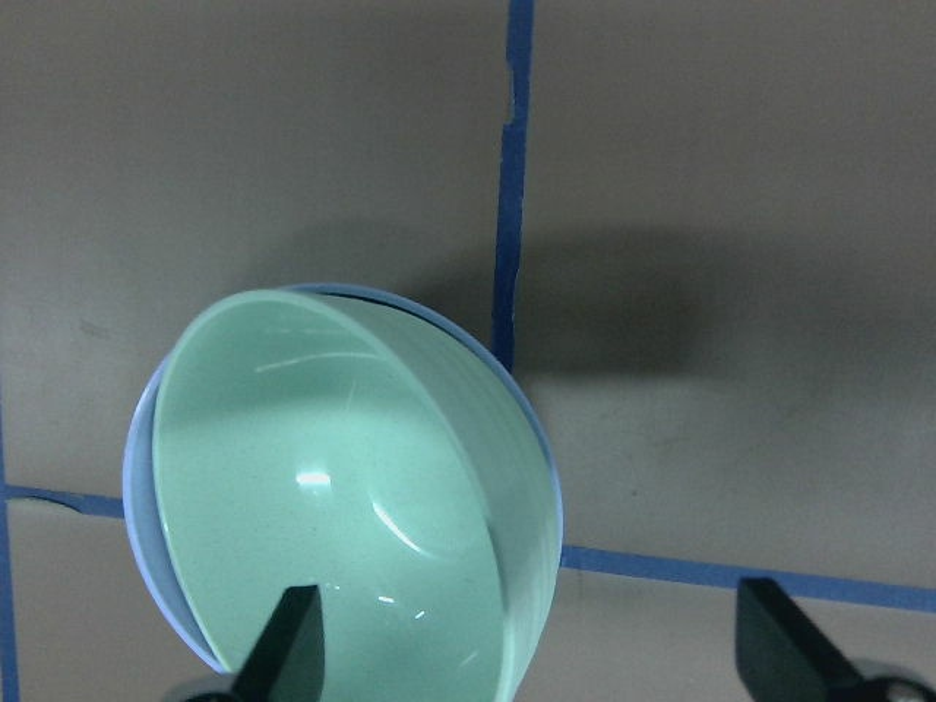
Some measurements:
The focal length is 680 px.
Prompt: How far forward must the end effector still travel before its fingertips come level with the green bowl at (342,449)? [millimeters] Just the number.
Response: 126

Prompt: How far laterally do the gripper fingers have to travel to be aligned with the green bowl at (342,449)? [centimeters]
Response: left: 6.8

